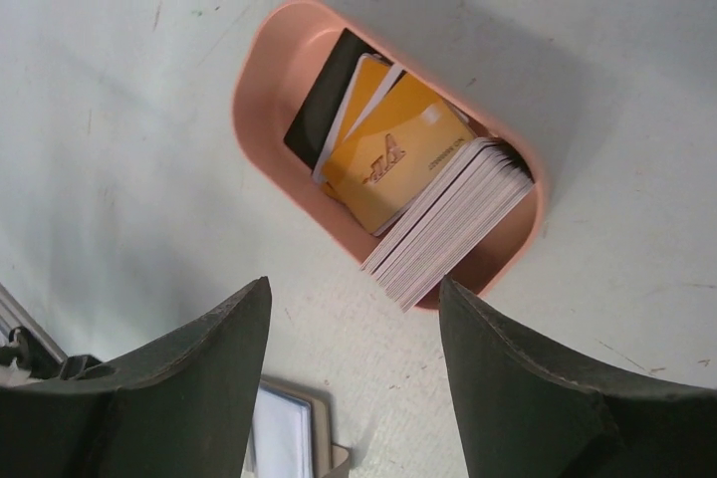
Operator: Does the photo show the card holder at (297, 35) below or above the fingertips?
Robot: above
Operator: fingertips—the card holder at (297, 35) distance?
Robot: 18.4 cm
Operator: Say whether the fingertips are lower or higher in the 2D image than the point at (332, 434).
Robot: higher
